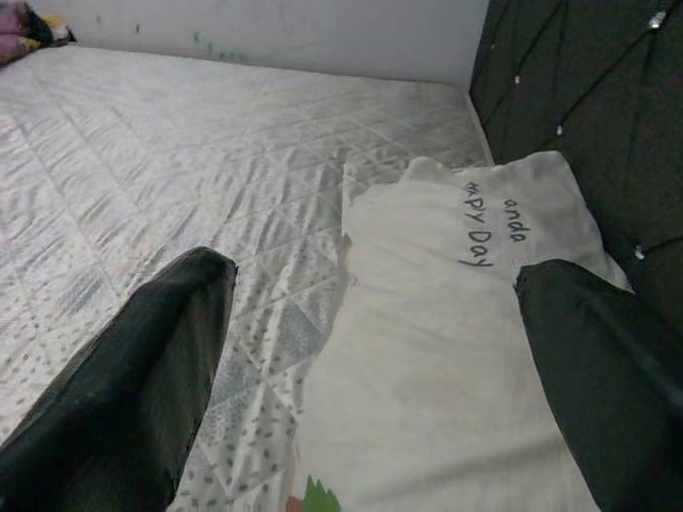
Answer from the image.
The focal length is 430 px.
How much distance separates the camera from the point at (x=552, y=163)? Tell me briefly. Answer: About 561 mm.
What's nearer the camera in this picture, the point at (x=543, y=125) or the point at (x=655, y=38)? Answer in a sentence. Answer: The point at (x=655, y=38) is nearer the lens.
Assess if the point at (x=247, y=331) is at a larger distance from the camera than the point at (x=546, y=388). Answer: Yep
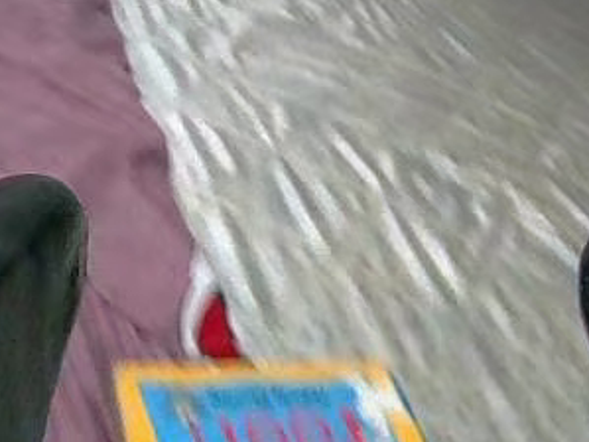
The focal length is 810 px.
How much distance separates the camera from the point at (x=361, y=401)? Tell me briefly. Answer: About 429 mm.
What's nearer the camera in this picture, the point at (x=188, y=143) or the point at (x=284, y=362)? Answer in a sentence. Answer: The point at (x=284, y=362) is nearer the lens.
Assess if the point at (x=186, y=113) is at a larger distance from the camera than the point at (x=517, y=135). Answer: Nope
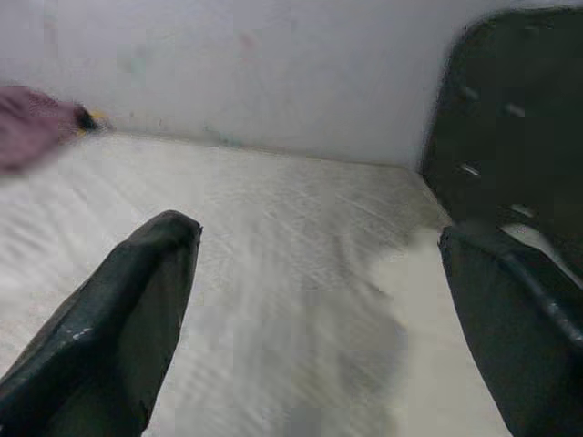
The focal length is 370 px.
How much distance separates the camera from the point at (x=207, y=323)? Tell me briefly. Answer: About 627 mm.
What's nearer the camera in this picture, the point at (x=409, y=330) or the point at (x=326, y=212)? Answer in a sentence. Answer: The point at (x=409, y=330) is nearer the lens.
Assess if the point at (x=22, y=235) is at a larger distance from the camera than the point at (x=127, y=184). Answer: Nope
